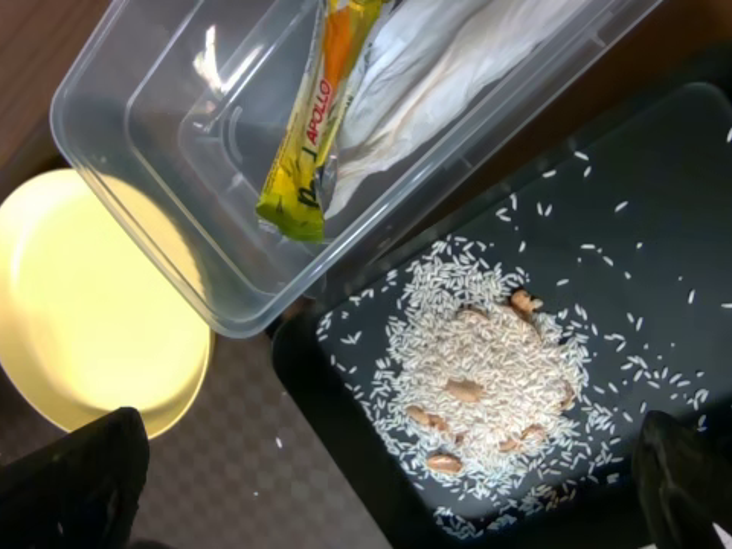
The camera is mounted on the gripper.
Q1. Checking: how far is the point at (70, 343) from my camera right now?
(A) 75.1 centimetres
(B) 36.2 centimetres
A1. B

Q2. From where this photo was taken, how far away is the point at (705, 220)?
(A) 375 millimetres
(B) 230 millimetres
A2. B

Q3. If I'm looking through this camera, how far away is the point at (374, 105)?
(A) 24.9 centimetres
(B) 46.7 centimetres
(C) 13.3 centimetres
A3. A

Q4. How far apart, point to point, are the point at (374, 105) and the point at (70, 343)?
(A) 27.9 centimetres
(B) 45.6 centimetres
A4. A

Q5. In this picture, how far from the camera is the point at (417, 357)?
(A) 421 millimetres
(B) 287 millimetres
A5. B

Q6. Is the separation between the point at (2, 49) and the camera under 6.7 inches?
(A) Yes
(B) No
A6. B

